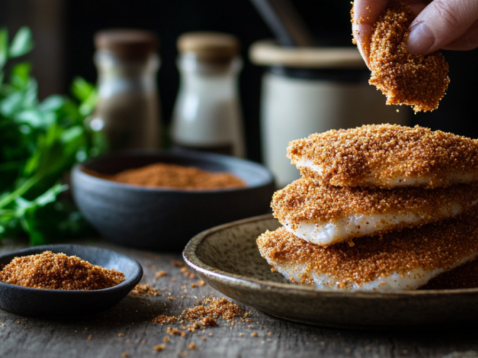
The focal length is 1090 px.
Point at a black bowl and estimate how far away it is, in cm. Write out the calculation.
Pixel: (166, 204)
Endpoints: (76, 203), (273, 193)
Size in pixels = sqrt((273 - 76)^2 + (203 - 193)^2) = 197 px
Physical size ≈ 12.7 cm
Depth = focal length * physical size / size in pixels = 1090 * 12.7 / 197 = 70.3 cm
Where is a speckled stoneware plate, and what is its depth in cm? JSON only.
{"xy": [390, 308], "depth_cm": 53.3}
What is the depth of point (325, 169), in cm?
58.2
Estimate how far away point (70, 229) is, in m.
0.748
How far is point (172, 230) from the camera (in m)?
0.695
